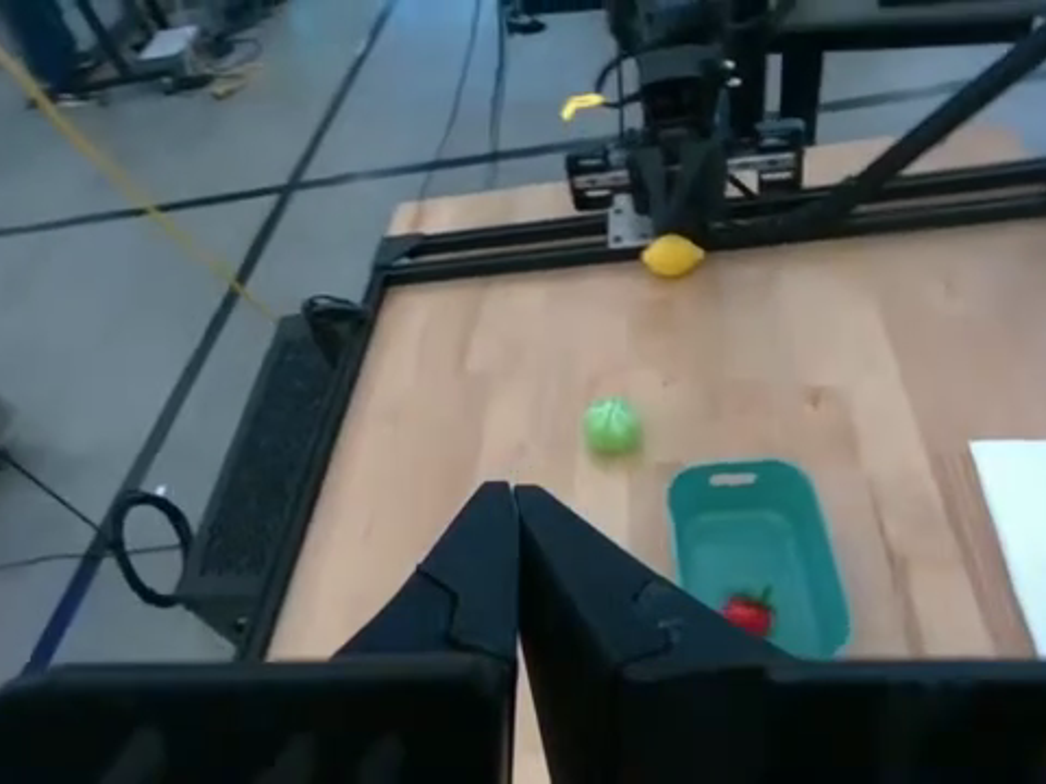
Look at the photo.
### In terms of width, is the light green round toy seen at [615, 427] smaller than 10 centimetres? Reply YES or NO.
YES

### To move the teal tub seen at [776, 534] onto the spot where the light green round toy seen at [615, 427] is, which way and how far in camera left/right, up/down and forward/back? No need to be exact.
left: 11 centimetres, up: 8 centimetres and forward: 7 centimetres

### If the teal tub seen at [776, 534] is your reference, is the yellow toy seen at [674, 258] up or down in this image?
up

